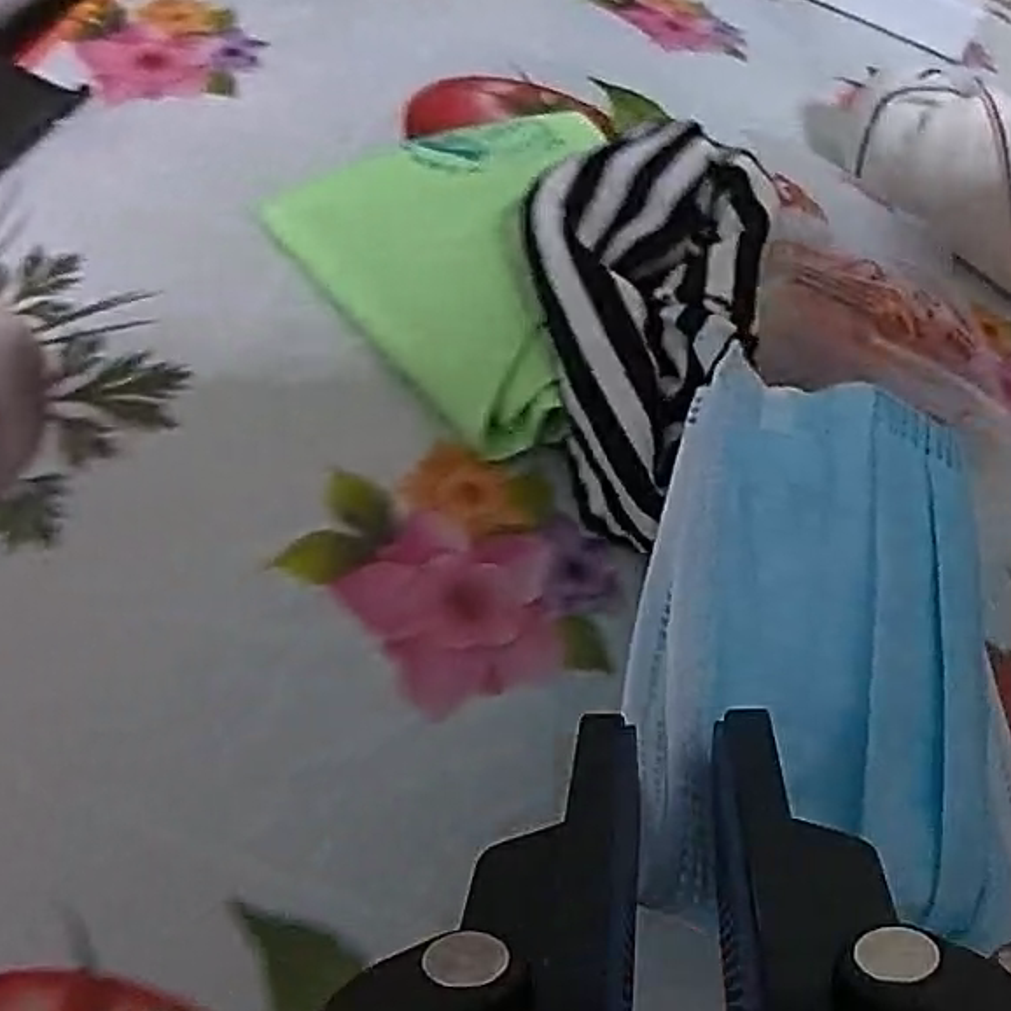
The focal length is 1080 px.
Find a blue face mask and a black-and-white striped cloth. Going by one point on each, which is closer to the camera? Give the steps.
Blue face mask: pixel (819, 607), depth ≈ 13.5 cm
Black-and-white striped cloth: pixel (653, 313), depth ≈ 19.0 cm
Depths: 13.5 < 19.0
Closer to the camera: blue face mask
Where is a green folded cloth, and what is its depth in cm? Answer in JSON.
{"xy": [425, 252], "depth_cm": 21.9}
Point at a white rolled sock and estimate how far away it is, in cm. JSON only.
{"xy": [969, 153], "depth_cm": 28.1}
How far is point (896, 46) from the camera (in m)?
0.429
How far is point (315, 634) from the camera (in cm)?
16.5
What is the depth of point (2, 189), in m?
0.198
